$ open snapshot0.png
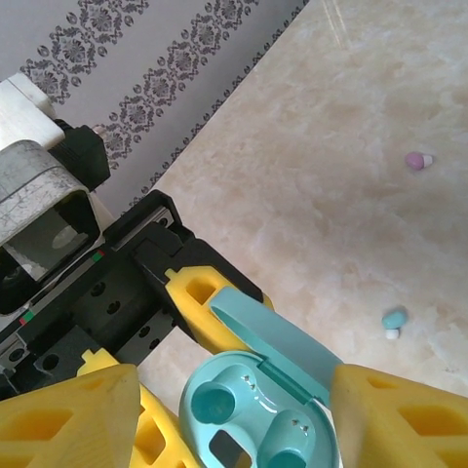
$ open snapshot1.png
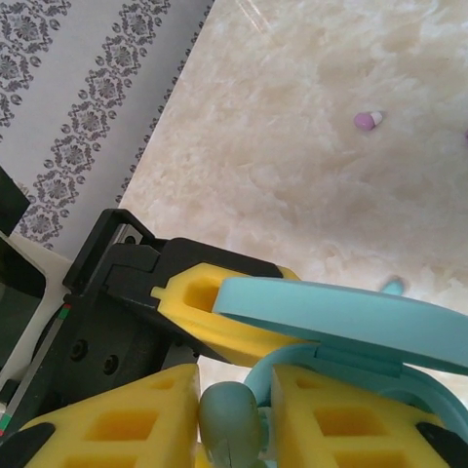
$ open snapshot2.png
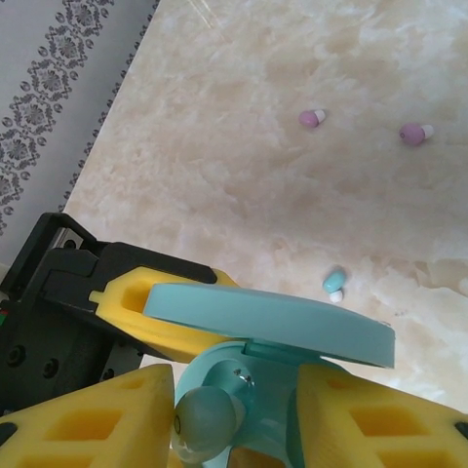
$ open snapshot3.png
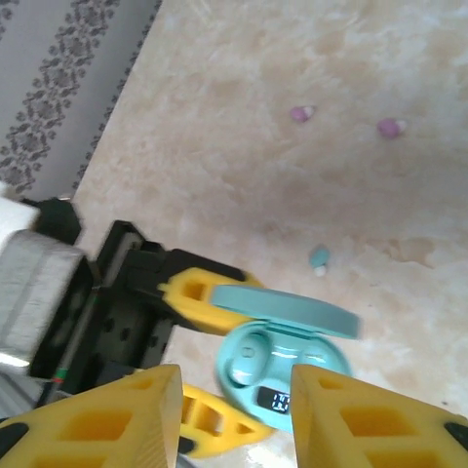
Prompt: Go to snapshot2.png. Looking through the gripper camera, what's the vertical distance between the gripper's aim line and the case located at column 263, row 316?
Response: From the hand camera's perspective, the case located at column 263, row 316 is offset from the gripper centerline by 26 mm up.

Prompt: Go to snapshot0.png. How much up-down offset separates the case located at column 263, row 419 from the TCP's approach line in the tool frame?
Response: The up/down move of the end effector in its own frame that lines it up with the case located at column 263, row 419 is 32 mm down.

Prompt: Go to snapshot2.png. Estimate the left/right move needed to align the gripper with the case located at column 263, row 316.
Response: In the left-right direction, the case located at column 263, row 316 is displaced from the claw by 5 mm right.

